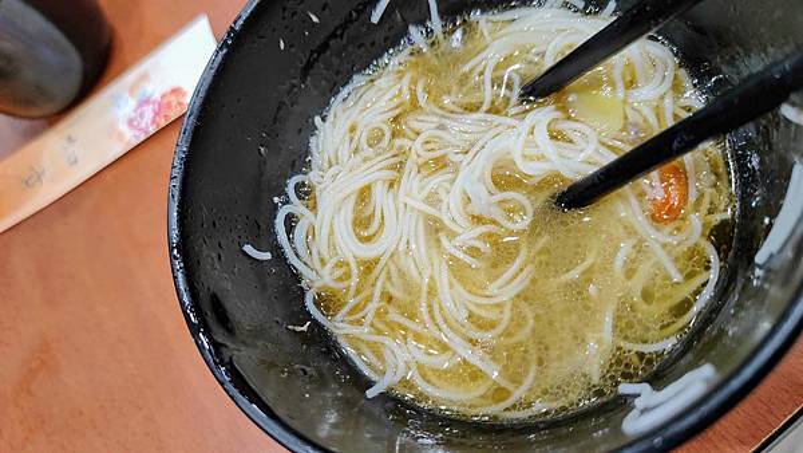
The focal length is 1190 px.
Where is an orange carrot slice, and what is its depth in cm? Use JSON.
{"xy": [671, 195], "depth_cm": 32.2}
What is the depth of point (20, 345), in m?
0.37
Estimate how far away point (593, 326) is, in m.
0.32
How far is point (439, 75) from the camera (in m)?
0.35
